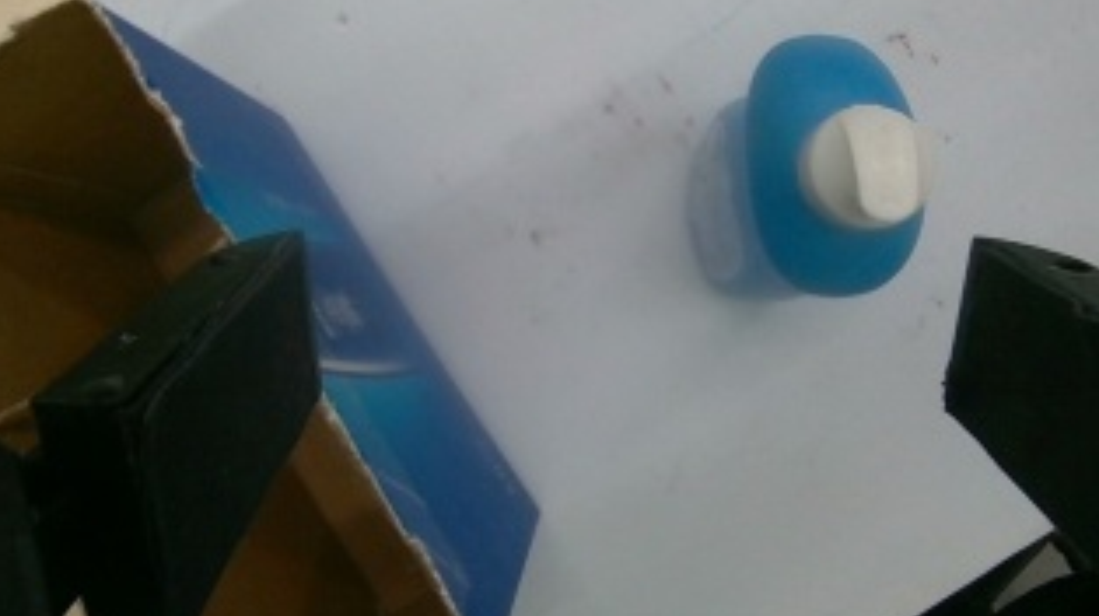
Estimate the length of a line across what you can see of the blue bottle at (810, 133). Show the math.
Real size ~ 7.9 cm
Opposite edges: (810, 36), (810, 292)
Apparent size = 292 - 36 = 256 px
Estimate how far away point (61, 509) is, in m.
0.061
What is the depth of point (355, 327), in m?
0.294
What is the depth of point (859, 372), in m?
0.380
